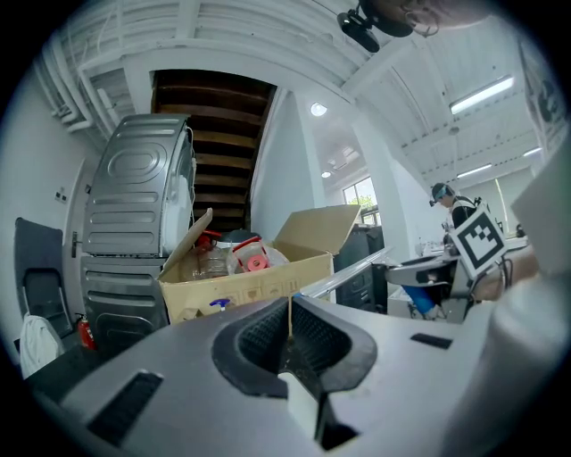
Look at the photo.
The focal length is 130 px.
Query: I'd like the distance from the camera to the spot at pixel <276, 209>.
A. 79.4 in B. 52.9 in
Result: B.
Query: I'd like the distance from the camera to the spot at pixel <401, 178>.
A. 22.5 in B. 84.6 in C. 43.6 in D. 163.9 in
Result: C.
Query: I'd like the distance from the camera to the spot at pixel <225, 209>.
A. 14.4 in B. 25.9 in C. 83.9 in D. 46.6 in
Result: C.
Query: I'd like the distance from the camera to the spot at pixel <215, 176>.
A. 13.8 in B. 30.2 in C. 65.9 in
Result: C.
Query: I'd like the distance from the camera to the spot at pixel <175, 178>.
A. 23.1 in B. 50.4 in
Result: A.
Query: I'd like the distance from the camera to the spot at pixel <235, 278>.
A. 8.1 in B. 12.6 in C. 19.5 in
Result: B.
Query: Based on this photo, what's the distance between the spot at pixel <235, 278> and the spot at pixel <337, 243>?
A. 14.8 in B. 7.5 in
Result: A.
